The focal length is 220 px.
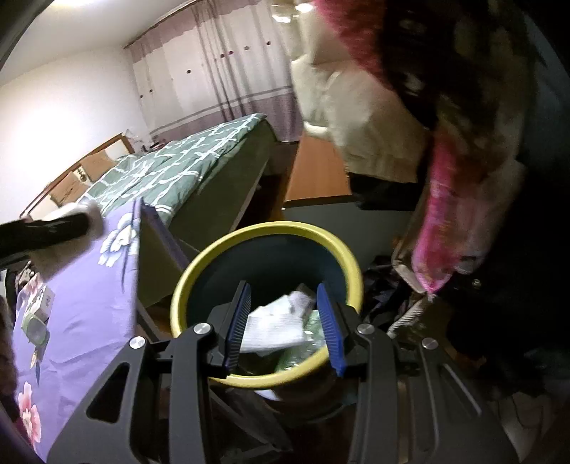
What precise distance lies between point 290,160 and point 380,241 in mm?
1967

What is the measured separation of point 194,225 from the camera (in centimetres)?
89.7

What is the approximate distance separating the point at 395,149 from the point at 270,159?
219.1cm

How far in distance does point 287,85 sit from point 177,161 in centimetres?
185.4

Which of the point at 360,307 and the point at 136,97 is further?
the point at 136,97

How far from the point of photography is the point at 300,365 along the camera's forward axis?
0.165m

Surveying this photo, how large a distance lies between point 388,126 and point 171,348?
0.707ft

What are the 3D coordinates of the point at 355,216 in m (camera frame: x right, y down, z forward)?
(0.198, -0.045, 0.579)

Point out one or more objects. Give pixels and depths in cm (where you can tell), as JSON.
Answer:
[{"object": "greenish wrapper", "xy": [309, 345], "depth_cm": 25.3}, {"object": "small box", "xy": [45, 303]}, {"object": "purple flowered cloth", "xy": [82, 314]}]

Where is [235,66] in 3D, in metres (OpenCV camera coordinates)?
(-0.618, -2.162, 2.201)

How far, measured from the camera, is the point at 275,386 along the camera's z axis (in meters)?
0.156

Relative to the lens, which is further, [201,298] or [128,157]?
[128,157]

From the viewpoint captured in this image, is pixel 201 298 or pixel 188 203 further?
pixel 188 203

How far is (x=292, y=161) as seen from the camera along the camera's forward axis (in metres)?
2.352

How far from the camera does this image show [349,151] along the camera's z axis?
0.664 feet

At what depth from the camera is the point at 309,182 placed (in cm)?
66.2

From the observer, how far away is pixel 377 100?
0.152 m

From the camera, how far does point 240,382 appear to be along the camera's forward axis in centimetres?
16.1
